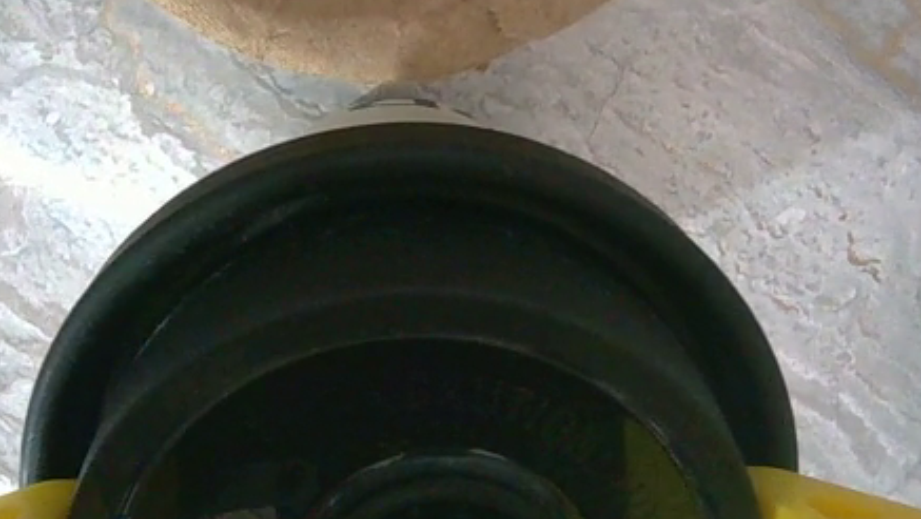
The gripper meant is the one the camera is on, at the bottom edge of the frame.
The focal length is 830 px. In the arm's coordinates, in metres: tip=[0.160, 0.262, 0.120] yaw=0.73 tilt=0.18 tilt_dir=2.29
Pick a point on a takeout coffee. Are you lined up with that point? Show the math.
Takeout coffee: at (401, 416)
Where the gripper would land: (412, 517)
Offset right in the image ≈ -0.001 m
Offset up in the image ≈ 0.021 m
Image right, in the arm's axes = (cos(yaw), sin(yaw)) = (cos(0.73), sin(0.73)) = (0.745, 0.667)
Image up, in the arm's axes = (-sin(yaw), cos(yaw)) = (-0.667, 0.745)
Move = offset right × image right + offset up × image up = -0.001 × (0.745, 0.667) + 0.021 × (-0.667, 0.745) = (-0.015, 0.015) m
Goal = tip + move = (0.160, 0.262) + (-0.015, 0.015) = (0.145, 0.277) m
Length of the move = √((-0.015)² + 0.015²) = 0.021 m
Lined up (within 0.02 m)? 0.021 ≥ 0.02, so no
